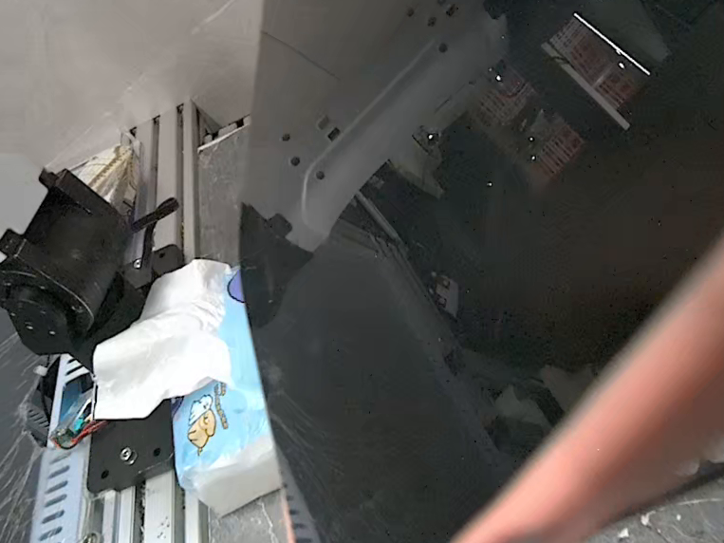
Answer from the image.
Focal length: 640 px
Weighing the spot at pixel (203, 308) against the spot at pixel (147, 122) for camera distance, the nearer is the spot at pixel (203, 308).
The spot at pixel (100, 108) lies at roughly 69.1 cm from the camera.
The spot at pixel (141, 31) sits 64.9 cm from the camera.
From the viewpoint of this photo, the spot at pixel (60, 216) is 40.2 cm away.
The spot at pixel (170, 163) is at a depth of 63.9 cm.
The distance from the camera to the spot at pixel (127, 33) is 64.6 cm.
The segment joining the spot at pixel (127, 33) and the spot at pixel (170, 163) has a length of 13.0 cm.
